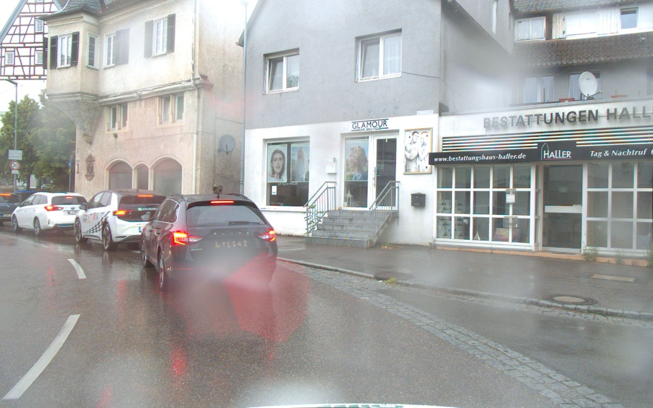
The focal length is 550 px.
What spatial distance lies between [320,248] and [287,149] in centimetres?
567

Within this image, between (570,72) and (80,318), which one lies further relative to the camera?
(570,72)

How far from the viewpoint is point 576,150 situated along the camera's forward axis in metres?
13.2

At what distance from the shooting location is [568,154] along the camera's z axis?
13.2m

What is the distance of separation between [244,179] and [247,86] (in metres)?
3.27

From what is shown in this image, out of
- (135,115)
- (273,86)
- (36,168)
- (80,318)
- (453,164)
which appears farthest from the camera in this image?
(36,168)

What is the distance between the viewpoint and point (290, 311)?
7.97 meters

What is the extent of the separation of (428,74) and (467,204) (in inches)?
171

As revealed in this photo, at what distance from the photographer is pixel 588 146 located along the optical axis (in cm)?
1326

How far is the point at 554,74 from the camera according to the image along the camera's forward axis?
23.5 meters

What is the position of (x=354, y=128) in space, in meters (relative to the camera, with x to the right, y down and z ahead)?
(0.73, -2.18, 17.44)

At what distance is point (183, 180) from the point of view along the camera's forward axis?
22251 mm

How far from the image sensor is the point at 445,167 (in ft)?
51.8

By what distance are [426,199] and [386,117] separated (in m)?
2.75

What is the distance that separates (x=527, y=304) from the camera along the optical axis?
8150mm

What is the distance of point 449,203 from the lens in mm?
15587

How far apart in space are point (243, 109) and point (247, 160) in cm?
461

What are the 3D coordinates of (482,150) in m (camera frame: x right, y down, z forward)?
(4.04, -1.28, 14.76)

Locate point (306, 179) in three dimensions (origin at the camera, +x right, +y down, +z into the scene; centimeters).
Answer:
(-88, -69, 1880)

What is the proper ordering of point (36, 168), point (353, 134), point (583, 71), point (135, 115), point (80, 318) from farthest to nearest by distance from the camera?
1. point (36, 168)
2. point (135, 115)
3. point (583, 71)
4. point (353, 134)
5. point (80, 318)

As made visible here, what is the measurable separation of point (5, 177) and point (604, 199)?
4315 centimetres

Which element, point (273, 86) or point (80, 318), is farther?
point (273, 86)
